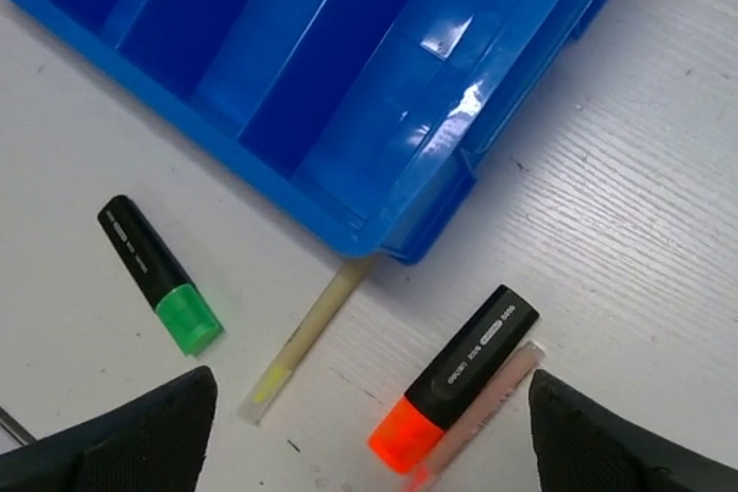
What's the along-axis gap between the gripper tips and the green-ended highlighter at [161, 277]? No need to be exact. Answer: 14 centimetres
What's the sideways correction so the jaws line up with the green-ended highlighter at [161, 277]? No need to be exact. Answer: left by 13 centimetres
